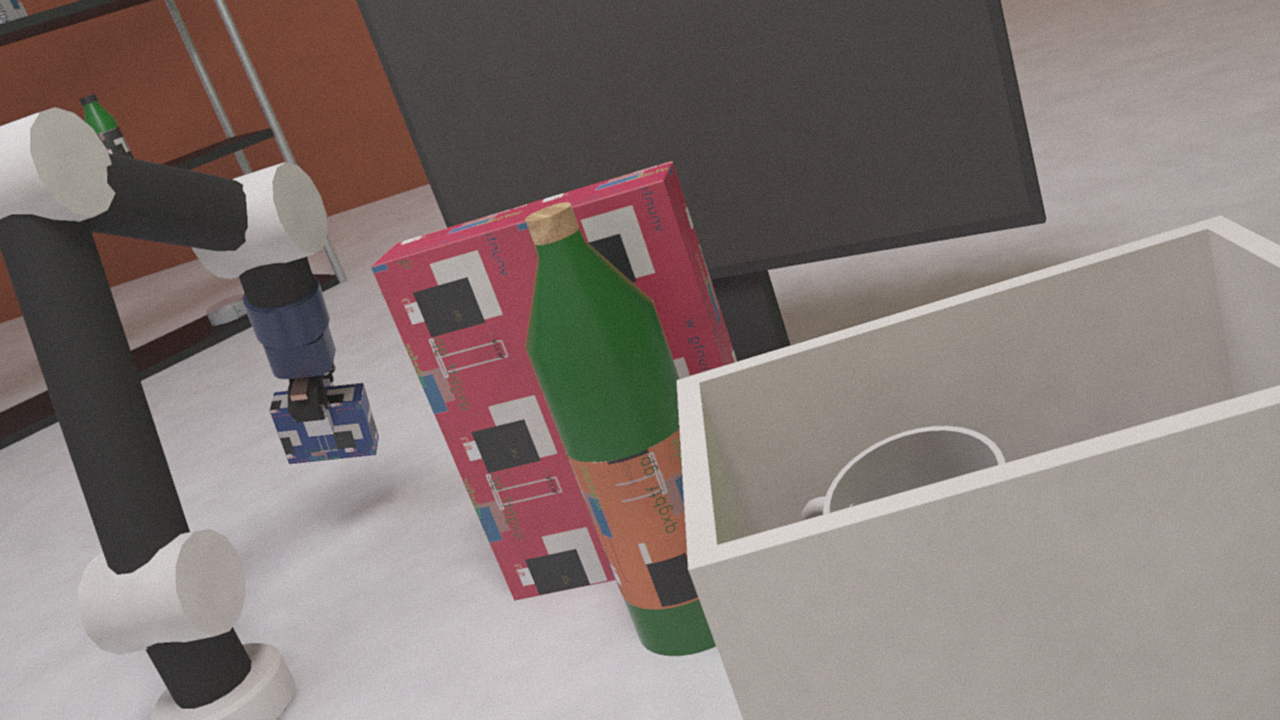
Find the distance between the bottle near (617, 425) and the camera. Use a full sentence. Along the camera's viewing axis, the bottle near (617, 425) is 28.2 inches out.
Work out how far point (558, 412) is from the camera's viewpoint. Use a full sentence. Point (558, 412) appears at a camera distance of 28.8 inches.
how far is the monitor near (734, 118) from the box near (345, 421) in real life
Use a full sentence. The distance of the box near (345, 421) from the monitor near (734, 118) is about 18.5 inches.
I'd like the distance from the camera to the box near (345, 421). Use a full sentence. From where the picture was taken, the box near (345, 421) is about 43.6 inches away.
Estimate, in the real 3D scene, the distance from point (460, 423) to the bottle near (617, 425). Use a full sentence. The vector from point (460, 423) to the bottle near (617, 425) has a length of 7.5 inches.
